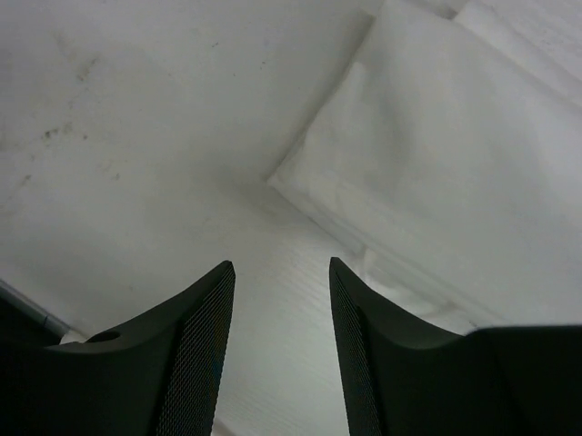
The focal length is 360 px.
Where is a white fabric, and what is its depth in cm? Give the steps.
Location: (439, 161)
Edges: (403, 283), (549, 60)
Apparent span = sqrt((549 - 403)**2 + (283 - 60)**2) = 267 px
Physical span ~ 13.2 cm
Depth = focal length * physical span / apparent span = 360 * 13.2 / 267 = 17.8 cm
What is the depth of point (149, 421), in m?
0.07
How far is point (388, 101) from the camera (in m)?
0.18
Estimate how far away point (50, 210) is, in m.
0.23
